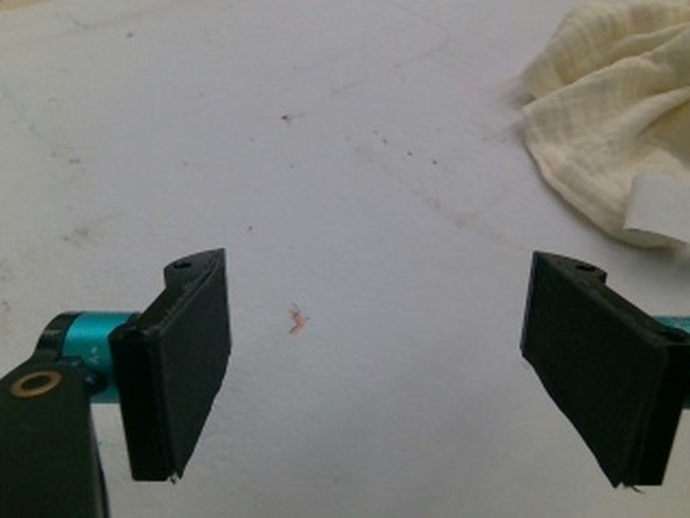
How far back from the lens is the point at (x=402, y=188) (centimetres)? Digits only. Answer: 23.3
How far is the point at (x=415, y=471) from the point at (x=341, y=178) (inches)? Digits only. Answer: 5.6
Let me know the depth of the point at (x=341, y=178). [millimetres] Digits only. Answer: 237
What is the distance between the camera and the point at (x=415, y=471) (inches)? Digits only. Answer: 5.6
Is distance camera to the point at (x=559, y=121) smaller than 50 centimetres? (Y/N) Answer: Y
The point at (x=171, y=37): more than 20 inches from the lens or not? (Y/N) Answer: N
